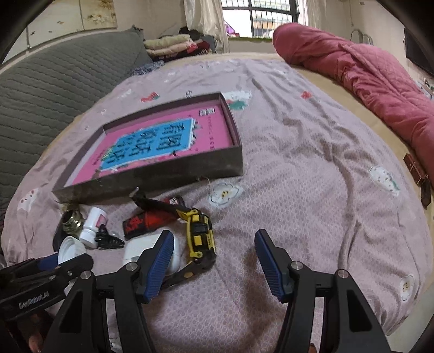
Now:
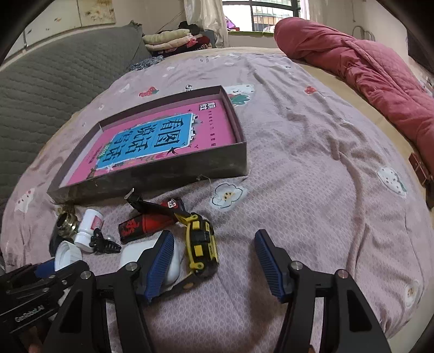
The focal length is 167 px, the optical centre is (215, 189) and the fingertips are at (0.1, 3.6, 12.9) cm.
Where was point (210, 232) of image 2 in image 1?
[208, 226]
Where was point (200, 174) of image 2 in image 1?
[200, 174]
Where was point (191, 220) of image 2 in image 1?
[191, 214]
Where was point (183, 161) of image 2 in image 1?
[184, 163]
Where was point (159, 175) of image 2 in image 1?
[161, 175]
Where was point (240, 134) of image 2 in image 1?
[237, 138]
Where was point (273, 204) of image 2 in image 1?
[267, 201]
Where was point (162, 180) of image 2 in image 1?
[164, 179]
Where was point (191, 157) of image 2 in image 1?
[191, 159]
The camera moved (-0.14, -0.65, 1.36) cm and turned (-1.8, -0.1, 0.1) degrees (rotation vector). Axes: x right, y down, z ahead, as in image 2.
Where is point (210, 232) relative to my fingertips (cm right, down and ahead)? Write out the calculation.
In image 1: (208, 226)
Lens distortion: too large to triangulate
Estimated depth ≈ 11.3 cm
Right of the camera = (x − centre x) × depth / focal length = (210 − 215) × 11.3 / 167 = -0.3 cm
Down from the camera = (y − centre y) × depth / focal length = (232 − 189) × 11.3 / 167 = 2.9 cm
From the fingertips = (right, down, depth) − fingertips = (-0.3, 2.9, 11.3) − (0.1, 3.6, 12.9) = (-0.4, -0.7, -1.6) cm
Between the fingers? maybe
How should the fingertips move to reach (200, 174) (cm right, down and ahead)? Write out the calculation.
In image 1: (200, 174)
Lens distortion: small
Corrected for the turn = (200, 174) rotated by (1.8, 0.1, -0.1) degrees = (200, 169)
Disparity in y = 169 − 174 = -5 px, too small to triangulate
Estimated depth ≈ 16.0 cm
Right of the camera = (x − centre x) × depth / focal length = (200 − 215) × 16.0 / 167 = -1.4 cm
Down from the camera = (y − centre y) × depth / focal length = (174 − 189) × 16.0 / 167 = -1.4 cm
From the fingertips = (right, down, depth) − fingertips = (-1.4, -1.4, 16.0) − (0.1, 3.6, 12.9) = (-1.5, -5.0, 3.1) cm
Between the fingers? no
